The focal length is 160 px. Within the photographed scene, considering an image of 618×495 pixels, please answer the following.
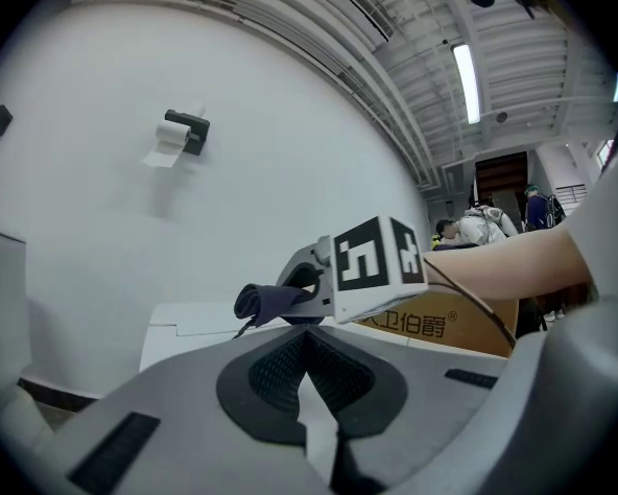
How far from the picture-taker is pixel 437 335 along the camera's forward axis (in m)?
0.41

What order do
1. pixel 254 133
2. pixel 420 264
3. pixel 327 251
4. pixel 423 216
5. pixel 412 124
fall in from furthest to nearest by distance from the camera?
pixel 423 216 → pixel 412 124 → pixel 254 133 → pixel 327 251 → pixel 420 264

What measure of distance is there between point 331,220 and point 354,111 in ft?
4.76

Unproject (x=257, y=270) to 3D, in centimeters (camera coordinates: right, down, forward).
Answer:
(-20.4, 9.3, 60.1)

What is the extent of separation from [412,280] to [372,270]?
0.03 m

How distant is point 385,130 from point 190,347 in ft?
9.12

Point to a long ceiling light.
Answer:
[465,80]

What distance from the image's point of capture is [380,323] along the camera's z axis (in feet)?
1.93

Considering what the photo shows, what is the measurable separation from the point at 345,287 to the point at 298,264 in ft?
0.34

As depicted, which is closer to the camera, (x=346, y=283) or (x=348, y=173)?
(x=346, y=283)

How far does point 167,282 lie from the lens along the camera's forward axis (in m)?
0.40

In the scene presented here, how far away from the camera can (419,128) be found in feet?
6.22

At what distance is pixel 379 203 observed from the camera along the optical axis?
136.0cm

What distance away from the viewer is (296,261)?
8.60 inches

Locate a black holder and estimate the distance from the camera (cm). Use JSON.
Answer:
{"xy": [195, 124], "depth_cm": 40.4}

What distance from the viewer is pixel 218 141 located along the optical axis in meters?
0.53

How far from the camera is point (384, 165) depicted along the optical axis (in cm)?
161.4

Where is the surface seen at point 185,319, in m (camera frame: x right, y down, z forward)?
(-0.243, 0.140, 0.245)

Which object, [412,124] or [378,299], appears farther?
[412,124]
